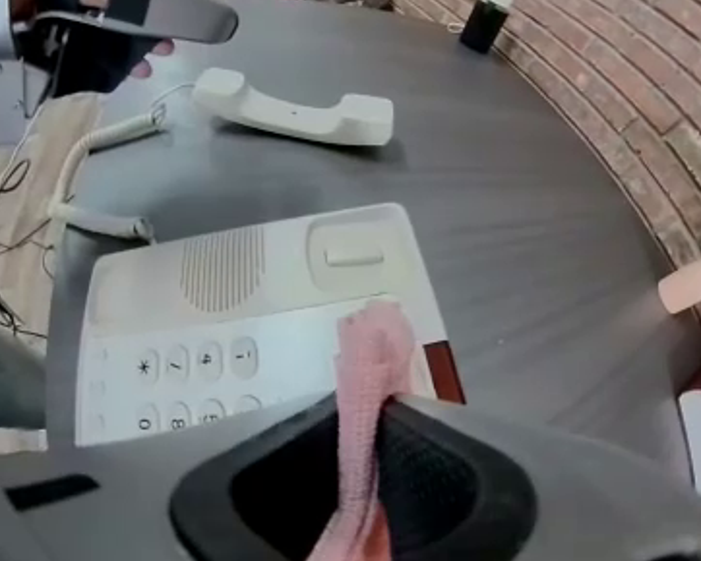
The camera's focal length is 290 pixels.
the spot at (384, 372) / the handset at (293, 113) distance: 27.2 cm
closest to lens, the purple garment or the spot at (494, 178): not in the image
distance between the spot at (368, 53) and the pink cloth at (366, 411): 52.6 cm
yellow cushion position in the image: no yellow cushion visible
